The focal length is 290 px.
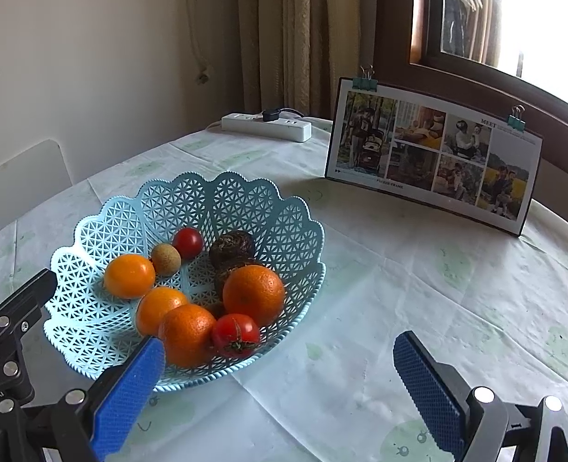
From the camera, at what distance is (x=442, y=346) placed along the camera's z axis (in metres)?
0.182

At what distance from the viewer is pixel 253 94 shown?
850mm

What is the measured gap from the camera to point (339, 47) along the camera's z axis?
65.5 cm

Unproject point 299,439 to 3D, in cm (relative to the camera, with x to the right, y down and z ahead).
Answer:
(0.9, 12.2, 13.5)

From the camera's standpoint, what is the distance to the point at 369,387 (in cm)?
16.1

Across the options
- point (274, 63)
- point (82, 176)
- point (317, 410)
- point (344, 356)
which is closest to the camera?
point (317, 410)

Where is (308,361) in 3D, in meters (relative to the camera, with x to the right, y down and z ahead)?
(0.017, 0.088, 0.178)

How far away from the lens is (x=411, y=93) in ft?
1.017

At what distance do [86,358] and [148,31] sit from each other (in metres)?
0.824

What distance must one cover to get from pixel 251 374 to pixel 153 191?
0.646ft

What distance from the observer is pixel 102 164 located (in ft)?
2.227

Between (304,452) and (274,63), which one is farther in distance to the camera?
(274,63)

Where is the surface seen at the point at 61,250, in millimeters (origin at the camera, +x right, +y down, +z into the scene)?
(-185, 12, 185)

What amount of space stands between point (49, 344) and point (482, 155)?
20.19 inches

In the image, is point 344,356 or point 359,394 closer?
point 359,394

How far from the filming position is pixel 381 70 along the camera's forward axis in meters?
0.714

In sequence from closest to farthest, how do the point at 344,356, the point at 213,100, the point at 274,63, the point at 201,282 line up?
the point at 344,356 < the point at 201,282 < the point at 274,63 < the point at 213,100

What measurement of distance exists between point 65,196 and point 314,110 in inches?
26.81

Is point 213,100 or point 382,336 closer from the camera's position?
point 382,336

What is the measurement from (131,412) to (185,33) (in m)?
0.914

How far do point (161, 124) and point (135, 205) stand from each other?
62.6 centimetres

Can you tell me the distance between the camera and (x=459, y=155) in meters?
0.308

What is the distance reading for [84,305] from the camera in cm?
18.0
